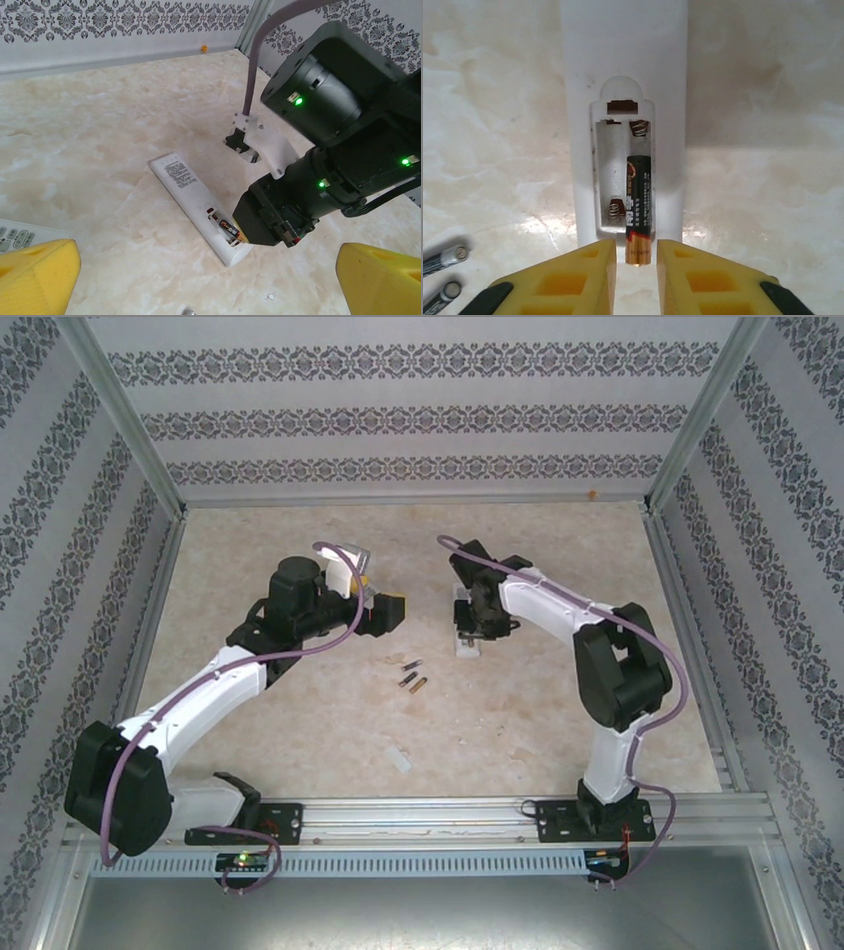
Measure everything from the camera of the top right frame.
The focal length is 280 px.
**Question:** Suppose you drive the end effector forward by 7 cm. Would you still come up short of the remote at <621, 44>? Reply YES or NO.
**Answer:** NO

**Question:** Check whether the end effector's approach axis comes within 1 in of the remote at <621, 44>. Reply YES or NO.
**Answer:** NO

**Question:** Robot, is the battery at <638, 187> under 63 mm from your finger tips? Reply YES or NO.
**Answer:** YES

